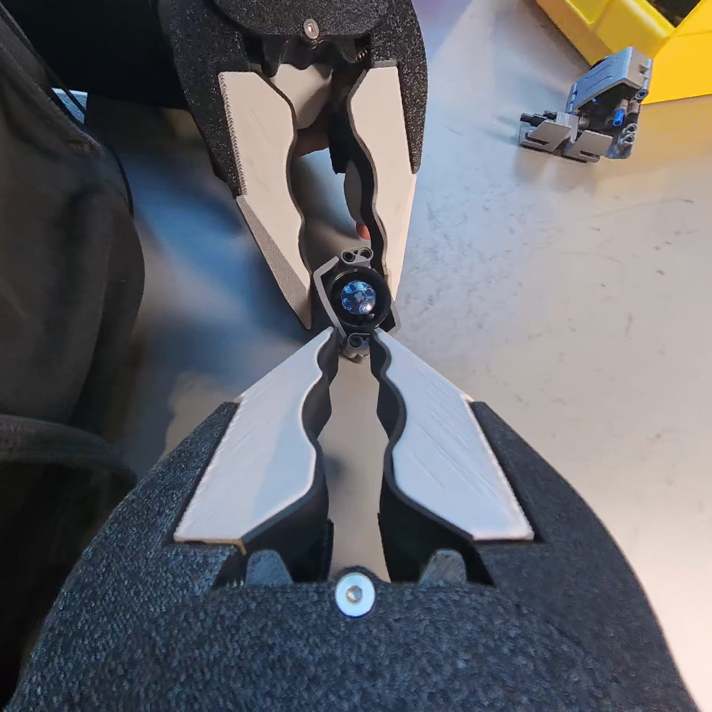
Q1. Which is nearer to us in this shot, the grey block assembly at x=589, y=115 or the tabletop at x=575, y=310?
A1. The tabletop is closest.

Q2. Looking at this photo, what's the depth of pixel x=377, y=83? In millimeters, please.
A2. That's 149 millimeters.

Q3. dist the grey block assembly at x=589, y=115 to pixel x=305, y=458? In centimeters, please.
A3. Roughly 32.1 centimeters.

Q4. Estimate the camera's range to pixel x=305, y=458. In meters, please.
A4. Pixel x=305, y=458 sits about 0.078 meters away.

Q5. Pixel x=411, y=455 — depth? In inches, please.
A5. Around 3.1 inches.

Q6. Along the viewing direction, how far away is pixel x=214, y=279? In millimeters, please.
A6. Pixel x=214, y=279 sits about 199 millimeters away.

